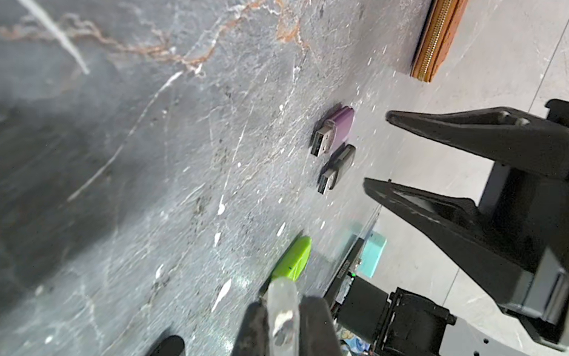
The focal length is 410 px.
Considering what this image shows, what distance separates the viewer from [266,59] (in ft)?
0.404

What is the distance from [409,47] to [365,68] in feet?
0.537

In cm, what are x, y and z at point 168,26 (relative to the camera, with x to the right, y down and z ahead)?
(-2.3, -2.9, 7.8)

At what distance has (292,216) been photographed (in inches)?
9.04

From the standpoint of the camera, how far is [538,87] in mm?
686

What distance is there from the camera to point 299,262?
255 millimetres

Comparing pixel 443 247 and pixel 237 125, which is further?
pixel 443 247

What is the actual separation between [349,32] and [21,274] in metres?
0.158

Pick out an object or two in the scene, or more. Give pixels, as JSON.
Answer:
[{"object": "clear cover", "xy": [283, 327]}]

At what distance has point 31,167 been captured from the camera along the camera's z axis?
0.217ft

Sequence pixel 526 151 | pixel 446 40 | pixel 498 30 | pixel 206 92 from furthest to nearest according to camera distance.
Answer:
1. pixel 498 30
2. pixel 446 40
3. pixel 526 151
4. pixel 206 92

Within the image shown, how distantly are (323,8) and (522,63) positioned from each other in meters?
0.683

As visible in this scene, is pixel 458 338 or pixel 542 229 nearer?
pixel 542 229

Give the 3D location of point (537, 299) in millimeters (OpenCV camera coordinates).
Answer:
(112, 48, 193)

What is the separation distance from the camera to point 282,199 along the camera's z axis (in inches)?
7.83

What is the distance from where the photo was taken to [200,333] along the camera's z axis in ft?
0.568

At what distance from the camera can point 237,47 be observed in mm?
104

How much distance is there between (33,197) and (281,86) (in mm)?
89
